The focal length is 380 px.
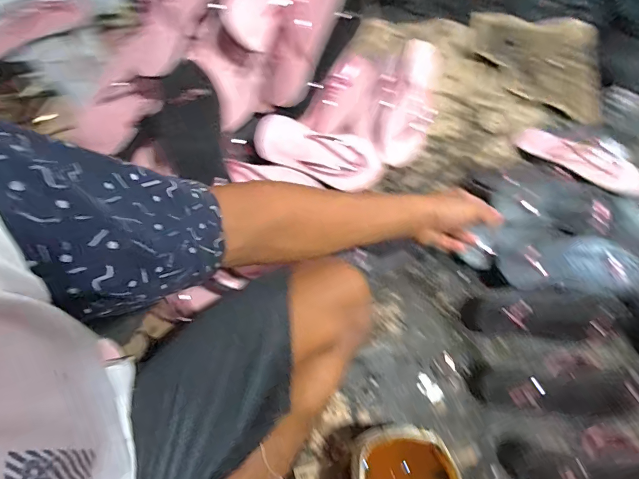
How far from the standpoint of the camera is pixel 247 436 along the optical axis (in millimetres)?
418

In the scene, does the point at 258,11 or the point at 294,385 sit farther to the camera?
the point at 258,11

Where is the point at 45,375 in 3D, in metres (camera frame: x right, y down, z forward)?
(-0.139, 0.070, 0.201)

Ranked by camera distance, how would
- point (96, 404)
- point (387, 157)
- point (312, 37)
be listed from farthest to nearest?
1. point (387, 157)
2. point (312, 37)
3. point (96, 404)

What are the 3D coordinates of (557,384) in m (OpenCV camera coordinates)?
(0.363, 0.221, 0.556)

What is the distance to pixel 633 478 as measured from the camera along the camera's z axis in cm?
49.3

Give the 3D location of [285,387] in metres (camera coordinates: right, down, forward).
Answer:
(-0.036, 0.163, 0.419)

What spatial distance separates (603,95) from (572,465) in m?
0.740

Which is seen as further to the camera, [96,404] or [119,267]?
[96,404]

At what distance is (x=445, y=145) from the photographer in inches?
29.16

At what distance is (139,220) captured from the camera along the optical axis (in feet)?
0.792

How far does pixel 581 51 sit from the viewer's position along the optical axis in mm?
801

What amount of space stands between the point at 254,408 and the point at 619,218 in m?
0.655

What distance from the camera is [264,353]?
0.427m

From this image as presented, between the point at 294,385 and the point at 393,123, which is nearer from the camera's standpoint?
the point at 294,385

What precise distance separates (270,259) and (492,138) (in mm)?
582

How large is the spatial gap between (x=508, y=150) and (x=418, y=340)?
0.422 meters

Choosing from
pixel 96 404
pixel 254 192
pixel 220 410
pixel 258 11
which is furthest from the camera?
pixel 258 11

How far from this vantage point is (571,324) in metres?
0.569

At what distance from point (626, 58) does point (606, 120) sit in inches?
6.71

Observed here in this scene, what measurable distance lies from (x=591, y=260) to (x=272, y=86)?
23.58 inches

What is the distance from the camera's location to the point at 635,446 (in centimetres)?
50.2

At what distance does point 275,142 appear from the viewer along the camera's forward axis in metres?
0.572
